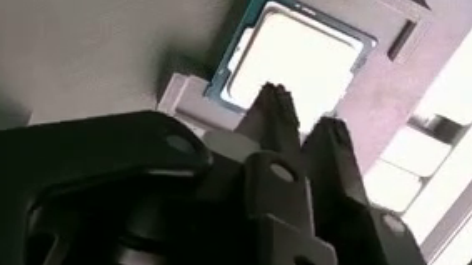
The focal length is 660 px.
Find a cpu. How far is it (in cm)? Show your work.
Location: (301, 59)
Endpoints: (232, 38), (342, 93)
Apparent size = √((342 − 232)² + (93 − 38)²) = 123 px
Physical size ≈ 3.6 cm
Distance from the camera = focal length × physical size ÷ apparent size = 660 × 3.6 ÷ 123 = 19.3 cm
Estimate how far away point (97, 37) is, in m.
0.20
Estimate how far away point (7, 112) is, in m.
0.21
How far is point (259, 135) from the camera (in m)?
0.16
